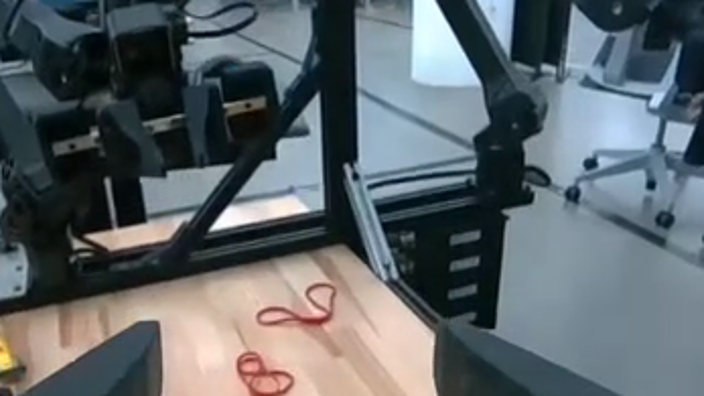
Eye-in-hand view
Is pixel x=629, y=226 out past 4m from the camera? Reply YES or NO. NO
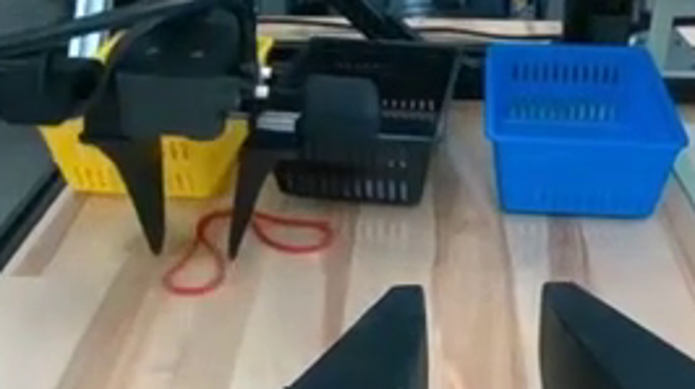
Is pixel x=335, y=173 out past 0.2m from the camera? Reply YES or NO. YES
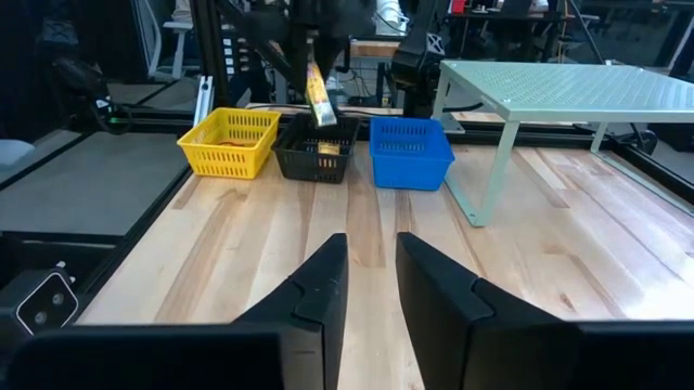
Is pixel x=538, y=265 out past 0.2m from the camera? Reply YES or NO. YES
